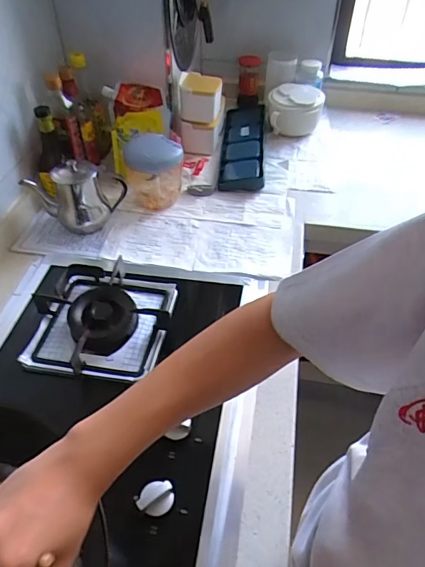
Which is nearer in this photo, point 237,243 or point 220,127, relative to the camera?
point 237,243

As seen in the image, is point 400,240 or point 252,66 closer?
point 400,240

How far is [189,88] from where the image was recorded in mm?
1080

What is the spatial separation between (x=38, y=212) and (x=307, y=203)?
0.591 m

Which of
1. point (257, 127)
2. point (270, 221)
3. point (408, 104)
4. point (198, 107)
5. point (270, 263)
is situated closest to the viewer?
point (270, 263)

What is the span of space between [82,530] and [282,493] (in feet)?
1.082

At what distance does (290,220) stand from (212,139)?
34.6 centimetres

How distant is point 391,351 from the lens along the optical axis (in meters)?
0.342

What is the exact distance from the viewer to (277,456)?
0.610 meters

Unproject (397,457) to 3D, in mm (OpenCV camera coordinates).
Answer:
(139, 131, 333)

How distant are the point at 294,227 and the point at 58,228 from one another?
1.645 ft

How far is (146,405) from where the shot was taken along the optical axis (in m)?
0.358

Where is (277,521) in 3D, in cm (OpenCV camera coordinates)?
(8.2, 29.6, 55.2)

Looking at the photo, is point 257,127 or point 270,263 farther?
point 257,127

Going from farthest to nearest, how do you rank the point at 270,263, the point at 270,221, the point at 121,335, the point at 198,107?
the point at 198,107 > the point at 270,221 > the point at 270,263 > the point at 121,335

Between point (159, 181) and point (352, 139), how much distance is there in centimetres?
66.1

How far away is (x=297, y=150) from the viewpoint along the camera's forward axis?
3.959ft

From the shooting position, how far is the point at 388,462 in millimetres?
342

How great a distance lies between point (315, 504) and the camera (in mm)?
522

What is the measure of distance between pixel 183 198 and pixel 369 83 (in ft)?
2.473

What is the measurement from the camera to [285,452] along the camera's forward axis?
0.613 metres

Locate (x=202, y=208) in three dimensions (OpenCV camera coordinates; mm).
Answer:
(-23, -168, 998)

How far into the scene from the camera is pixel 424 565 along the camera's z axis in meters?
0.313
